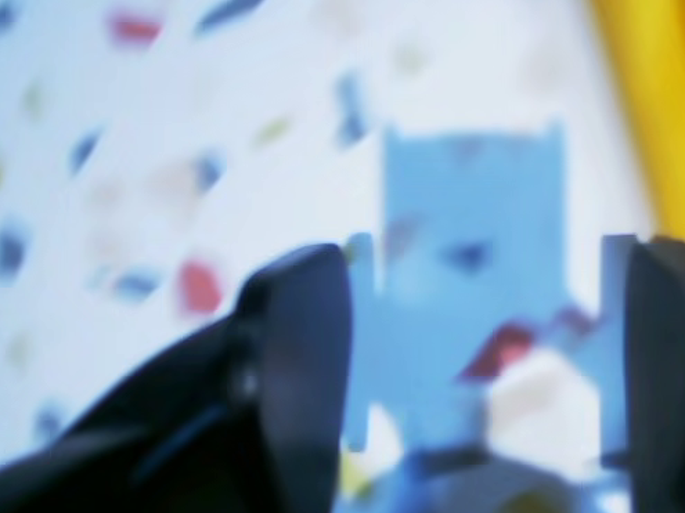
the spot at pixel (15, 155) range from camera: 19 cm.
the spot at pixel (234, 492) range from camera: 9 cm.
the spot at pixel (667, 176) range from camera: 12 cm.
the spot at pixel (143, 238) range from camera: 17 cm.
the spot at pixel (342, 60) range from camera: 16 cm.
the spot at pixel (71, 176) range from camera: 18 cm.
